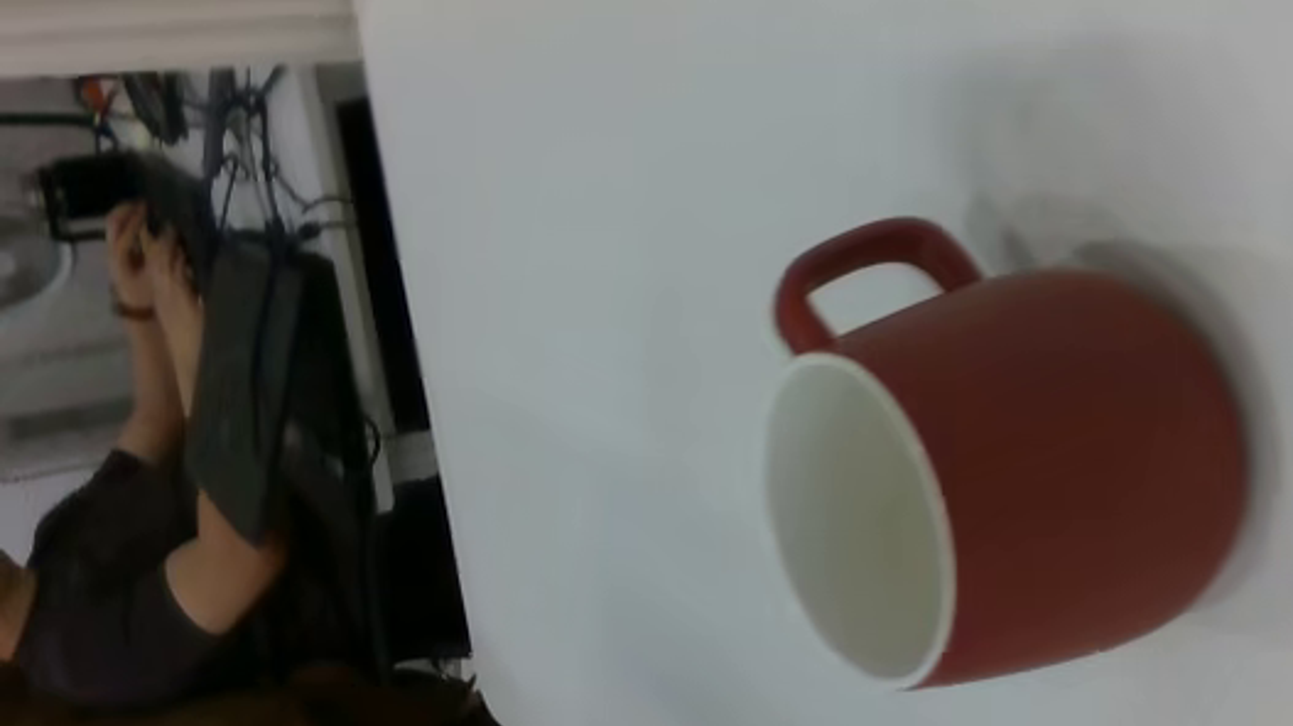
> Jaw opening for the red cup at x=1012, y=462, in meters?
Approximately 0.110 m.
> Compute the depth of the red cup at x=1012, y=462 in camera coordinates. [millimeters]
The depth is 305 mm.
